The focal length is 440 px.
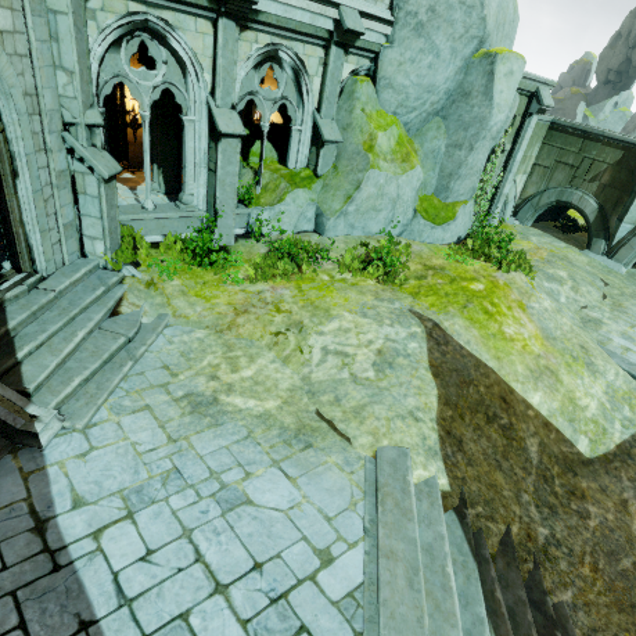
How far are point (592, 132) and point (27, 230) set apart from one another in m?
22.0

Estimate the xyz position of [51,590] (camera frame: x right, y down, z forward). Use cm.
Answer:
(-298, 308, 481)

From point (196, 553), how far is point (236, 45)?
10.3m

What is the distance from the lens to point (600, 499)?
859 centimetres

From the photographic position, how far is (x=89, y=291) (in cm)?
937

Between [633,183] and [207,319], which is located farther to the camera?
[633,183]

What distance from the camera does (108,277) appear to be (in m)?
9.99

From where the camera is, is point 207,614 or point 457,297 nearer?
point 207,614

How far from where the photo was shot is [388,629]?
4924 mm

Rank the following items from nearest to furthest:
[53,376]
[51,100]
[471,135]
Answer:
[53,376] < [51,100] < [471,135]

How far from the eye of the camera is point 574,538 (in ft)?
25.0

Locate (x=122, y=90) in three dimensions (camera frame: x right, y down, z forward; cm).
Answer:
(-605, -696, 1479)

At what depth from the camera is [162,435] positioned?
277 inches

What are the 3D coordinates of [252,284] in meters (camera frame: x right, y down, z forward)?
(-1.60, -0.77, 11.23)

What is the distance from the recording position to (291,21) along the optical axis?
36.4 ft

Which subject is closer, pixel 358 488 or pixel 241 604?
pixel 241 604

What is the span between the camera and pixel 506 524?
7.30 metres

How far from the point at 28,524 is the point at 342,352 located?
6019 millimetres

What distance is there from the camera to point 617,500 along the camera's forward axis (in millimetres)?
8718

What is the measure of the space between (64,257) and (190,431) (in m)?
5.12

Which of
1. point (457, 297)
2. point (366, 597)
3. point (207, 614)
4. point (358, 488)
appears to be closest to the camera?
point (207, 614)

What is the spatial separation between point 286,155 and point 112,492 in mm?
11102

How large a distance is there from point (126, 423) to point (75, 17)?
699 cm
